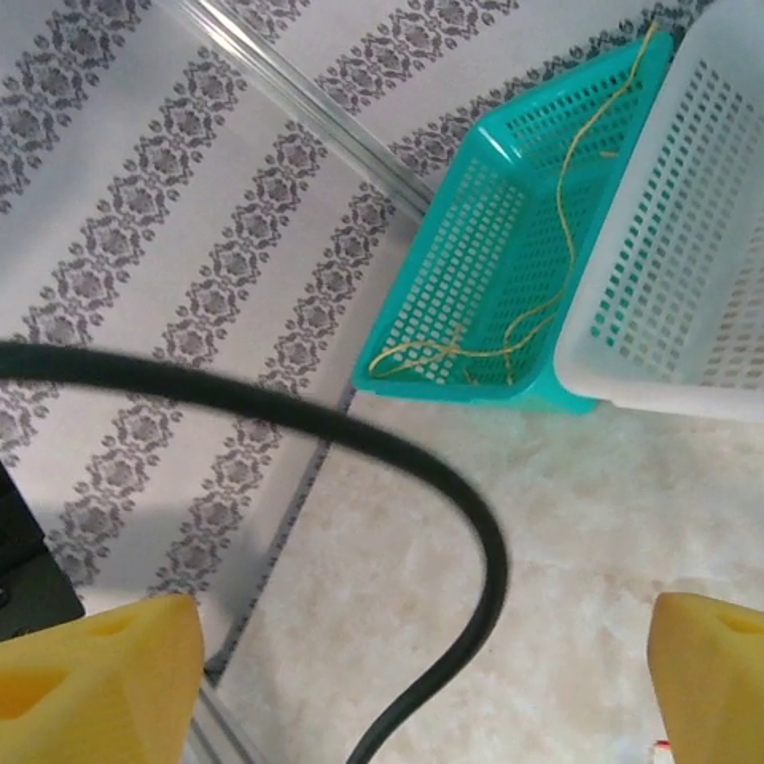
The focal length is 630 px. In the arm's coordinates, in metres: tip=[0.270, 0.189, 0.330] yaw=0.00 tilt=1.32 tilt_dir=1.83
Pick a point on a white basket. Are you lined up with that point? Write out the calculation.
White basket: pixel (756, 287)
Where the gripper would land, going straight down: right of the image
Offset right in the image ≈ 0.043 m, after correcting for the viewing angle (in raw pixels, the point is left of the landing spot)
Offset up in the image ≈ 0.324 m
Image right, in the arm's axes = (cos(yaw), sin(yaw)) = (cos(0.00), sin(0.00)) = (1.000, 0.000)
Image up, in the arm's axes = (-sin(yaw), cos(yaw)) = (0.000, 1.000)
Move = offset right × image right + offset up × image up = 0.043 × (1.000, 0.000) + 0.324 × (0.000, 1.000) = (0.043, 0.324) m
Goal = tip + move = (0.270, 0.189) + (0.043, 0.324) = (0.313, 0.513) m
Length of the move = √(0.043² + 0.324²) = 0.327 m
Lined up (within 0.02 m)? 0.327 ≥ 0.02, so no
